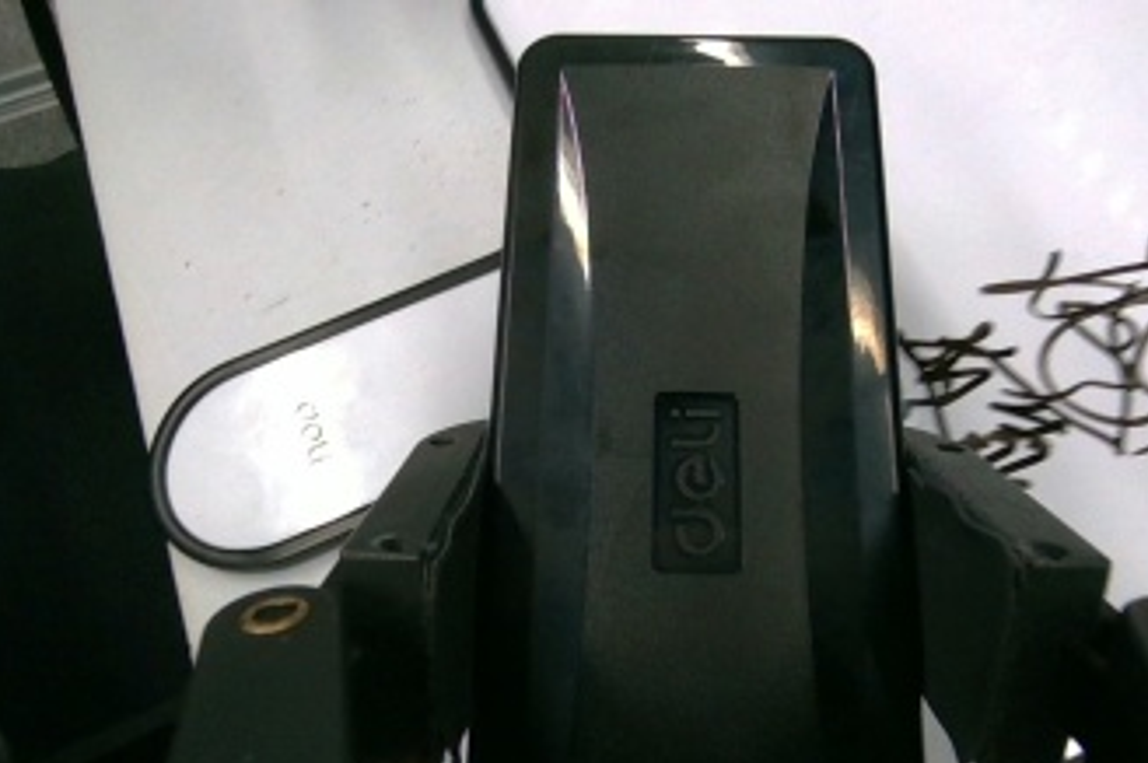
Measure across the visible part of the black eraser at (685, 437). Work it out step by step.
Actual span ≈ 4.1 cm
Edges: (491, 437), (890, 437)
Apparent span = 890 − 491 = 399 px
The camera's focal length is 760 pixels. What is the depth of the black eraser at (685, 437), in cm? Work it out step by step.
Distance = focal length × actual span / apparent span = 760 × 4.1 / 399 = 7.8 cm
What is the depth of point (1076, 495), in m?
0.129
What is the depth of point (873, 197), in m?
0.084
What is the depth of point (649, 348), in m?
0.080
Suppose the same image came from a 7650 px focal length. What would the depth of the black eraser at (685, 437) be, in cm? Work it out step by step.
Distance = focal length × actual span / apparent span = 7650 × 4.1 / 399 = 78.6 cm
